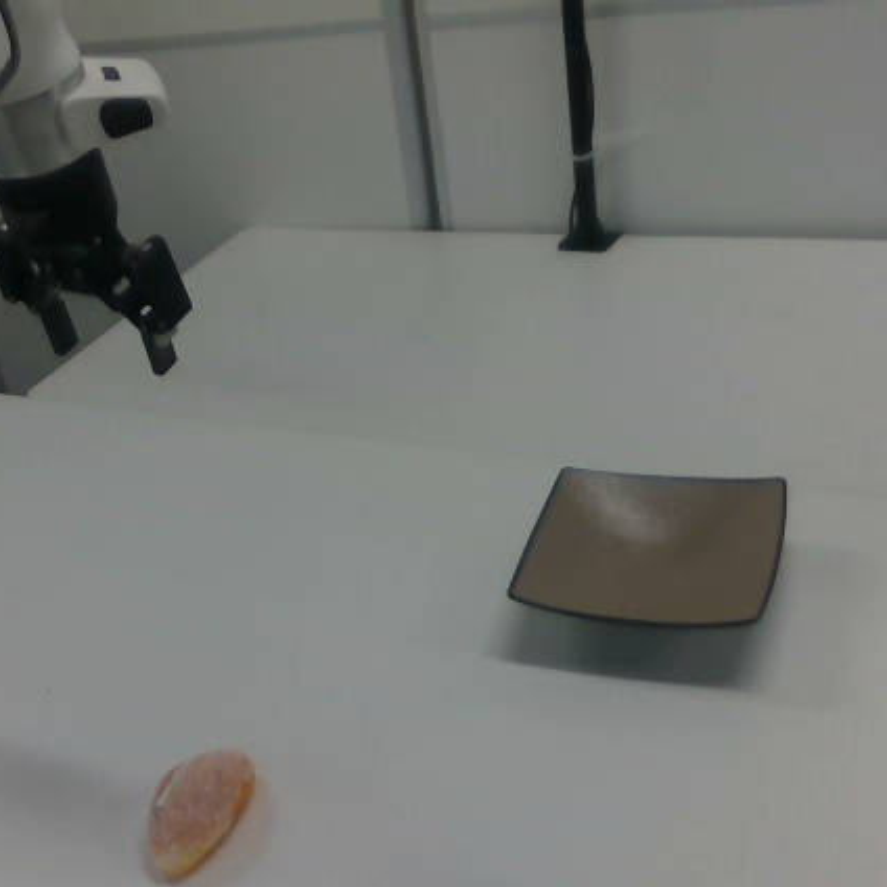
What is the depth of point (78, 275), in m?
0.856
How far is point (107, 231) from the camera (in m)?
0.838
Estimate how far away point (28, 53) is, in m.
0.744
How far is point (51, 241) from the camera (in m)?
0.824
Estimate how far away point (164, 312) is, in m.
0.851
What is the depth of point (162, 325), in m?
0.859
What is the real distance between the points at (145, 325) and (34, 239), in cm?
9.4
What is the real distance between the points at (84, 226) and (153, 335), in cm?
9.3
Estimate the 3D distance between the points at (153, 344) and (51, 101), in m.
0.185
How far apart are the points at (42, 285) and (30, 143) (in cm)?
13.4
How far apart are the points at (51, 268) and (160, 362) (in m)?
0.098
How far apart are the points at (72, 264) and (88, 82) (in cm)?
13.0
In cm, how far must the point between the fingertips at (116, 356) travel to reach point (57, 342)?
4.6
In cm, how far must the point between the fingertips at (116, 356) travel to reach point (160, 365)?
5.1
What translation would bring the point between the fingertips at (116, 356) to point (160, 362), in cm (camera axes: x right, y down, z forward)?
3.7, 0.8, -3.4
